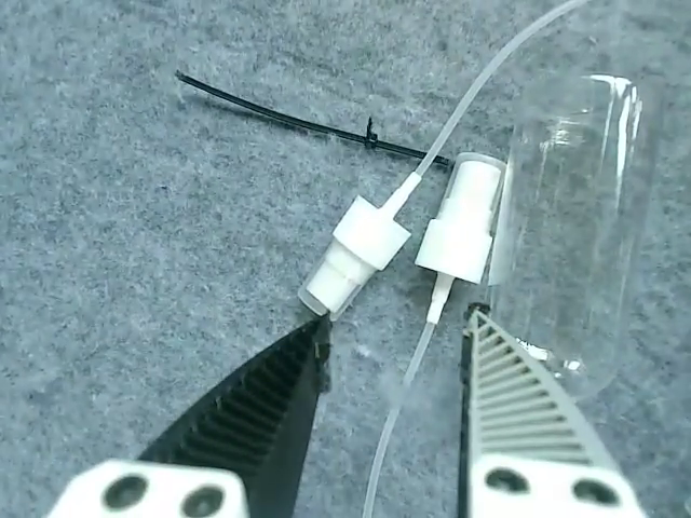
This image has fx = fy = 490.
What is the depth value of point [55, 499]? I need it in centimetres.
Point [55, 499] sits about 19.4 centimetres away.
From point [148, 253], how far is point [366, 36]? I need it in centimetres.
Looks like 11.7 centimetres.
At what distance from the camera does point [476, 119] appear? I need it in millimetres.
177 millimetres, roughly.
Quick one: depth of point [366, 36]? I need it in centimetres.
Close to 18.1 centimetres.
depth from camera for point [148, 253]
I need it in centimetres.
Approximately 19.1 centimetres.
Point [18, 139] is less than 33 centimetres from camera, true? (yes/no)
yes
